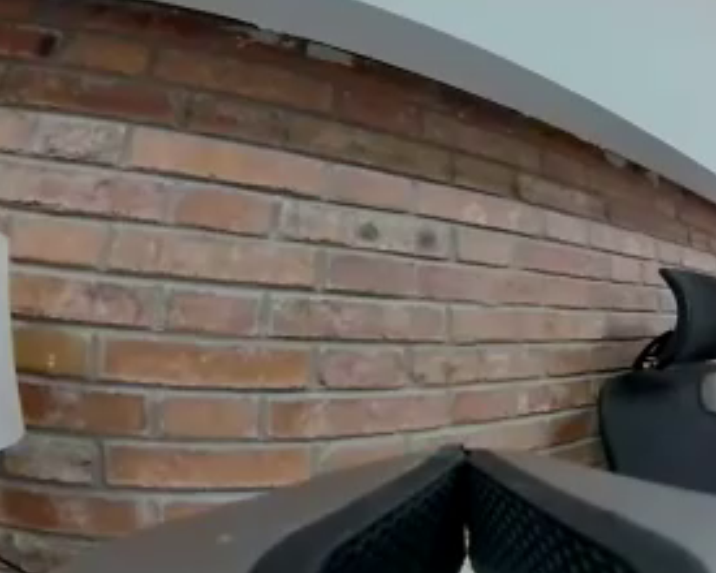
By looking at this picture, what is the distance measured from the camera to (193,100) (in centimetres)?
45.7

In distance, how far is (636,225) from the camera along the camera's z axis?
2.279ft

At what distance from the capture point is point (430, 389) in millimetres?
529

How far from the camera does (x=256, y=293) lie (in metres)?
0.47

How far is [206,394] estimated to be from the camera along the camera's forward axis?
0.45 metres

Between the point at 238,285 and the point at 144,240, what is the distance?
117 mm

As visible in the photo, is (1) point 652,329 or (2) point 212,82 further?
(1) point 652,329

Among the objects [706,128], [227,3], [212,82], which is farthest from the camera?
[706,128]

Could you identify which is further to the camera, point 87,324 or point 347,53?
point 347,53

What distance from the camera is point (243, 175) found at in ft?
1.55

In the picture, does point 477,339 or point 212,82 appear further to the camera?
point 477,339

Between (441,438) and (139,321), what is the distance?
0.41 meters

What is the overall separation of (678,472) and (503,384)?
1.187 ft

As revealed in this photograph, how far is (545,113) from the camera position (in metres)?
0.54

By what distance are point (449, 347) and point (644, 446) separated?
35.7 cm

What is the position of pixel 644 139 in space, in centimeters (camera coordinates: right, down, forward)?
(50.2, -26.4, 55.1)

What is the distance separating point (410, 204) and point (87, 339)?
0.43 meters

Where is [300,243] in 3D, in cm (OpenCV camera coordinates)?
(-7.1, -5.2, 49.0)

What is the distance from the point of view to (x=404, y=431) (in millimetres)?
512

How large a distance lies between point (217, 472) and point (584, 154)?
79.5cm

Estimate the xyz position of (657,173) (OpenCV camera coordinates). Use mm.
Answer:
(639, -245, 670)

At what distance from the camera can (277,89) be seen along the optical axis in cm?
48.8

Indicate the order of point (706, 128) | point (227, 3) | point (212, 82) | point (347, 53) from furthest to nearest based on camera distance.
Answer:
point (706, 128)
point (347, 53)
point (212, 82)
point (227, 3)
